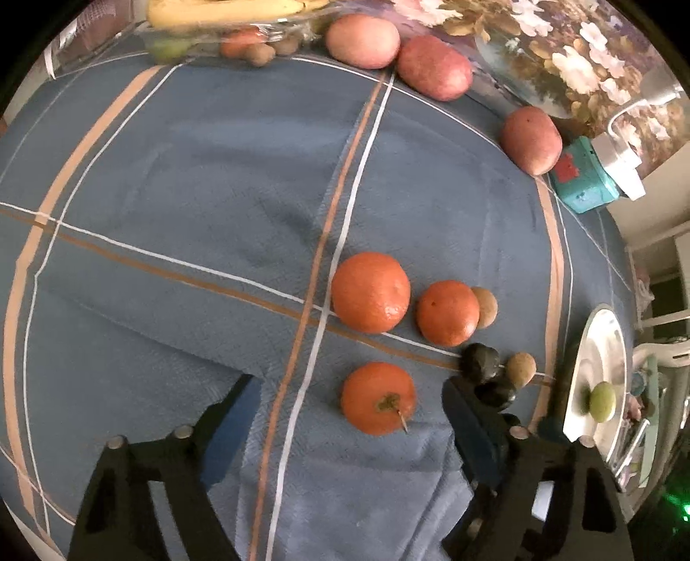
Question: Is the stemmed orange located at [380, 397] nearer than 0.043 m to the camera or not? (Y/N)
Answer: N

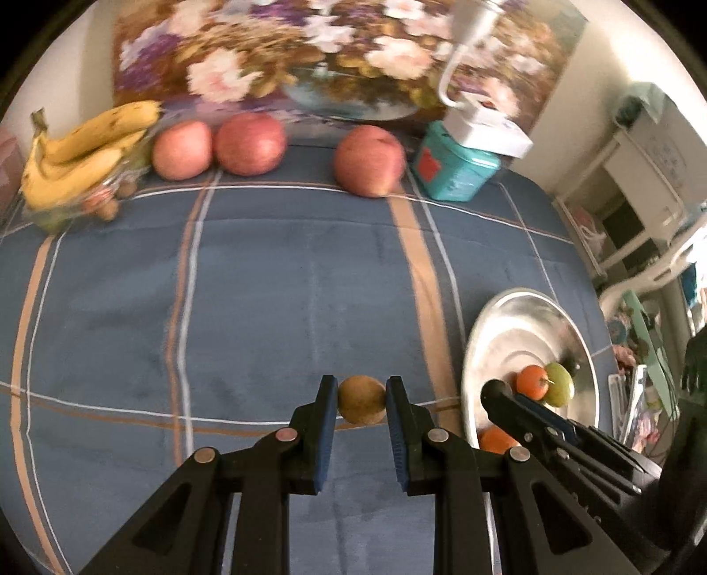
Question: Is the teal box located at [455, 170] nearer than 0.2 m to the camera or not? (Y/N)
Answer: N

